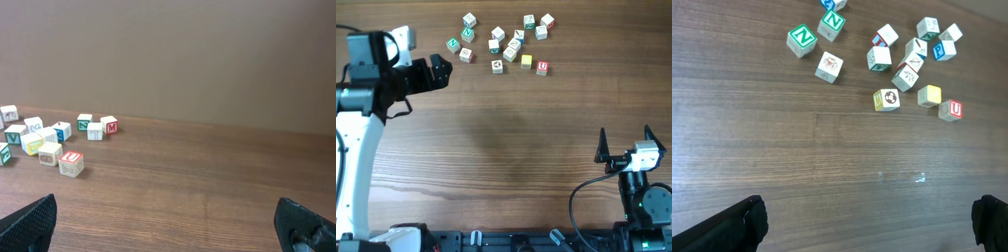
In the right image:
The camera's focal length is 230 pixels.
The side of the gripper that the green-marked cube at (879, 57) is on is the right.
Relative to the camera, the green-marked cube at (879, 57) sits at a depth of 369 millimetres.
